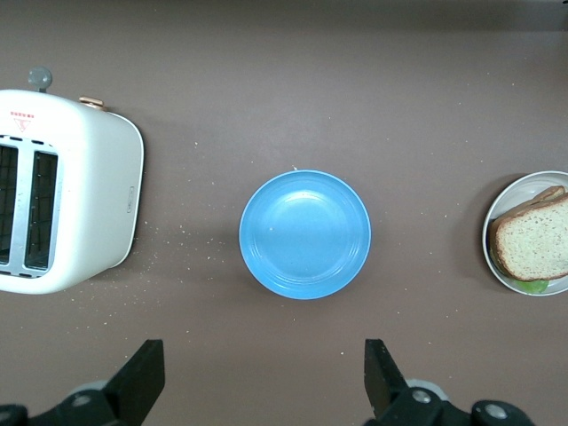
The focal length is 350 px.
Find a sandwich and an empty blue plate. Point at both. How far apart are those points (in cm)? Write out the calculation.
Sandwich: pixel (535, 239), depth: about 50.1 cm
Empty blue plate: pixel (304, 233), depth: about 53.5 cm
Difference in the image plane: about 33.8 cm
Depth difference = 53.5 - 50.1 = 3.4 cm
Distance = sqrt(difference in the image plane^2 + depth difference^2) = sqrt(33.8^2 + 3.4^2) = 34.0 cm
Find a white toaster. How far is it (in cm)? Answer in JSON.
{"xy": [89, 205], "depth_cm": 38.0}
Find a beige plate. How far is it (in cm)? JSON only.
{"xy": [518, 188], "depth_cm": 53.6}
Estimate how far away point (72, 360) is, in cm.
55.3
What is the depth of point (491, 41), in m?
0.52
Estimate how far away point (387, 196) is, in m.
0.54
